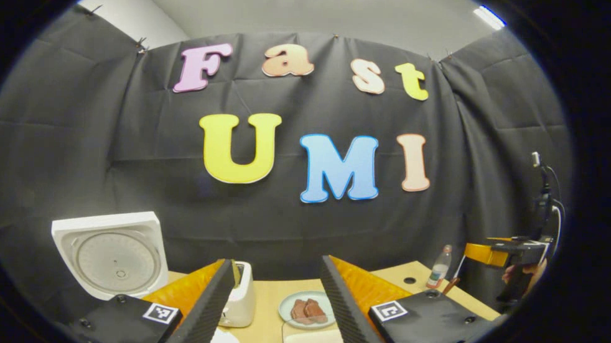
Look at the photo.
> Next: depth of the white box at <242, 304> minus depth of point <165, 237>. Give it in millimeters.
-281
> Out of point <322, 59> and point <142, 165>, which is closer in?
point <142, 165>
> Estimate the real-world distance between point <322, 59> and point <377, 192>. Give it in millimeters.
773
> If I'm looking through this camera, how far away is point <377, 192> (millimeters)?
863
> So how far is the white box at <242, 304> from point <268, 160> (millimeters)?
608
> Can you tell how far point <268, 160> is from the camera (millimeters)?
796
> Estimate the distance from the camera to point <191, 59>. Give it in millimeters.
753
